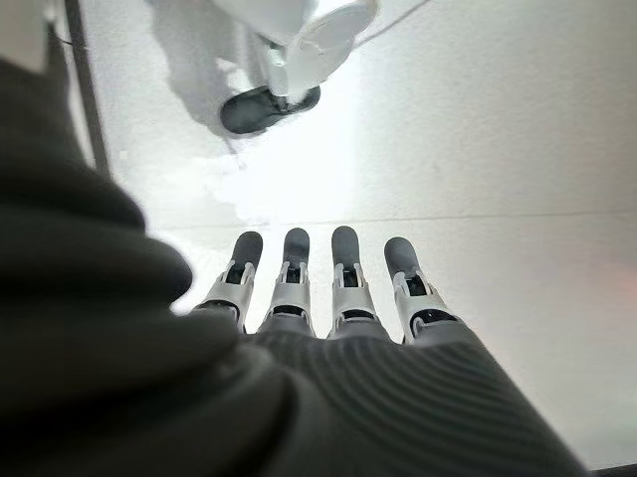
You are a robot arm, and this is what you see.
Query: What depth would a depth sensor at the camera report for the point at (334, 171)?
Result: 54.9 centimeters
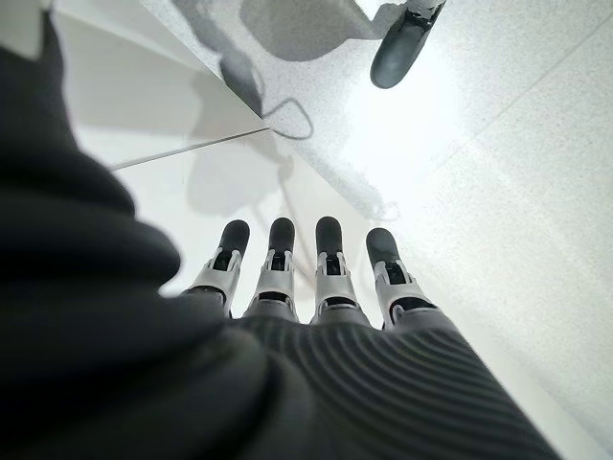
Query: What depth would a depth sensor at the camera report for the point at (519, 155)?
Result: 51.9 centimeters
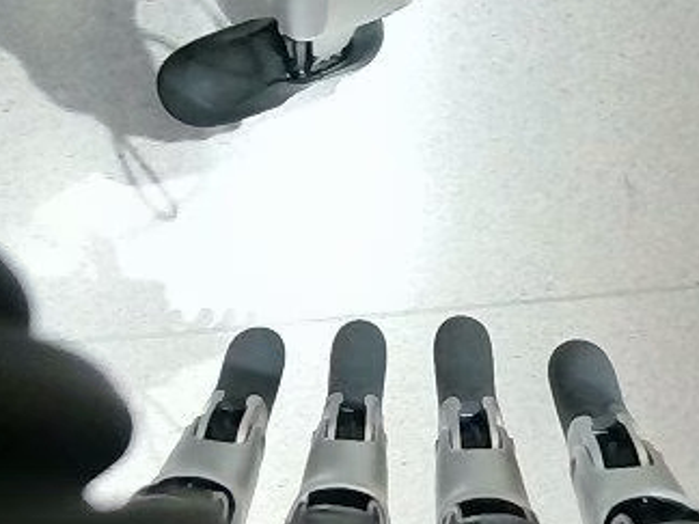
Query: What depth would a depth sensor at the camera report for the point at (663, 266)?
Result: 59.1 centimeters
